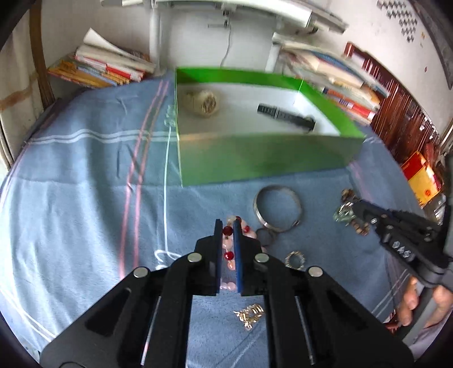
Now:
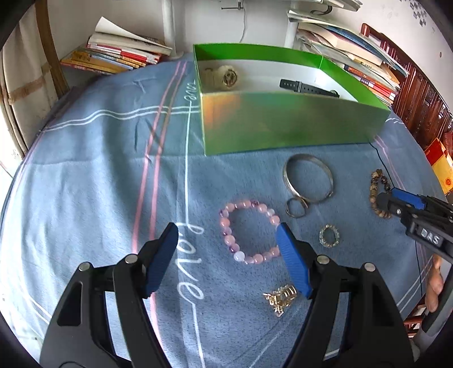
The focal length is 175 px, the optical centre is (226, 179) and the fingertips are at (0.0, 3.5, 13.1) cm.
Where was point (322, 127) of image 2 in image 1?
[295, 158]
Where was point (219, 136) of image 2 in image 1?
[195, 169]
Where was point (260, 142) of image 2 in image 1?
[233, 174]
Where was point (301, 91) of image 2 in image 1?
[277, 117]
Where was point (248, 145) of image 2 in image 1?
[222, 177]
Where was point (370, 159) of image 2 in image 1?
[342, 184]
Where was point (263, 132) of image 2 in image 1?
[236, 166]
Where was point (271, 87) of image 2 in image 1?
[249, 113]
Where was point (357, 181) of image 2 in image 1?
[327, 208]
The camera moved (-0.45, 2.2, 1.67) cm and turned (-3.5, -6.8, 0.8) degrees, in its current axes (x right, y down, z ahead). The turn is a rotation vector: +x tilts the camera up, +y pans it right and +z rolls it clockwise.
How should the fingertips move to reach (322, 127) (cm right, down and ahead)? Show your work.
Match in image 1: (295, 158)
Lens distortion: too large to triangulate
Estimated depth ≈ 17.1 cm
Right of the camera ≈ 10.9 cm
Down from the camera ≈ -6.0 cm
From the fingertips = (right, down, depth) - fingertips = (10.9, -6.0, 17.1) - (0.0, 3.5, 13.1) = (10.9, -9.5, 4.0) cm
Between the fingers? no
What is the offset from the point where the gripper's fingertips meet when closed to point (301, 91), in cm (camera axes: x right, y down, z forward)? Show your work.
Match in image 1: (277, 117)
Lens distortion: too large to triangulate
Estimated depth ≈ 25.6 cm
Right of the camera ≈ 13.1 cm
Down from the camera ≈ -15.5 cm
From the fingertips = (right, down, depth) - fingertips = (13.1, -15.5, 25.6) - (0.0, 3.5, 13.1) = (13.1, -19.0, 12.5) cm
Between the fingers? no
